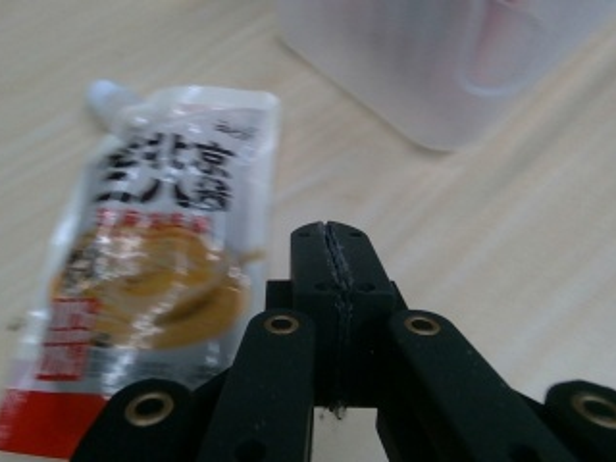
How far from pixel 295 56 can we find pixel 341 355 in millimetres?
202

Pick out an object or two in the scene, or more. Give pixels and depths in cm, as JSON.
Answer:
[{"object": "white sauce pouch", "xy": [154, 268], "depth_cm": 16.0}]

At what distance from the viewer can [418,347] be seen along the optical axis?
2.55 inches

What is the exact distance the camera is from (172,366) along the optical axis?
0.471 ft

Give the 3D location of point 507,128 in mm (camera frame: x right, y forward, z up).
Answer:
(103, 220, 53)

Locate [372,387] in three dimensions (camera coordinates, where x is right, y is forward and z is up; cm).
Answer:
(1.2, 7.8, -2.9)

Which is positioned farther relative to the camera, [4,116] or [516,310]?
[4,116]

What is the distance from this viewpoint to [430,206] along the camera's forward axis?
197 millimetres

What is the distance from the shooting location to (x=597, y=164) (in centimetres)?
21.2

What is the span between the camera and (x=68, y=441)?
0.445 feet

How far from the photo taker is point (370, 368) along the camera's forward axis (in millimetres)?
78

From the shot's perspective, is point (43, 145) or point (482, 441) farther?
point (43, 145)

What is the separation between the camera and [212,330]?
0.152 meters

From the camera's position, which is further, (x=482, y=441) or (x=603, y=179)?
(x=603, y=179)

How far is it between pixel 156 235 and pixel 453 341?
0.433 feet

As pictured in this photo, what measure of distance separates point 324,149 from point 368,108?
0.035m

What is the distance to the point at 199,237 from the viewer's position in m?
0.169
